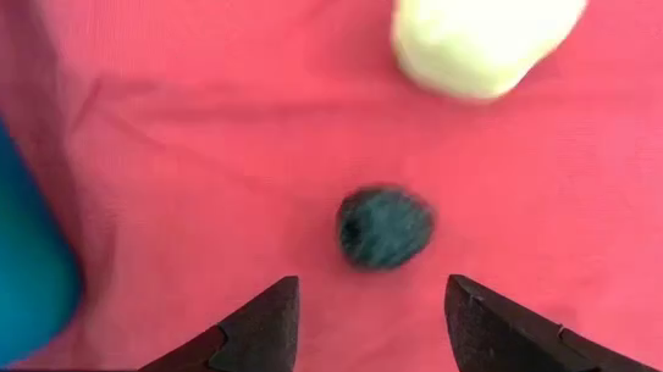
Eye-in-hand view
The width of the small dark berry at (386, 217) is 1.1 inches.
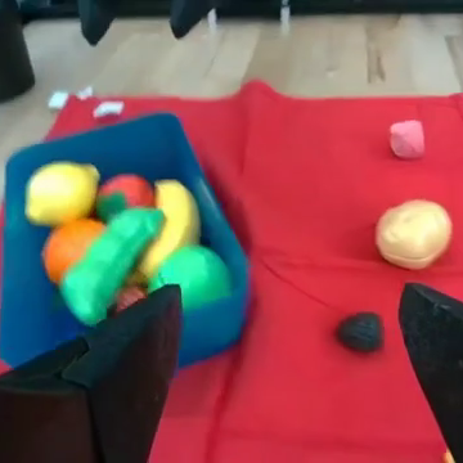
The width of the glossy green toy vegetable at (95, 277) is 1.0 inches.
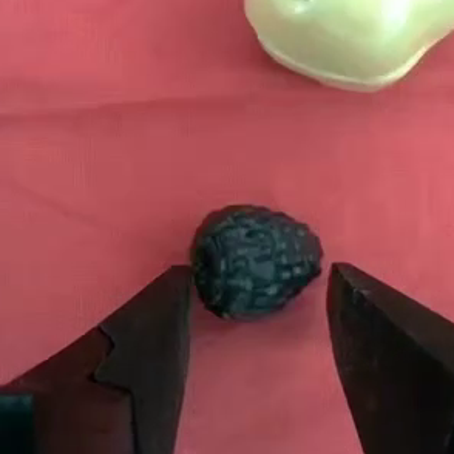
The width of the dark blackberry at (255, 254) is 1.1 inches.
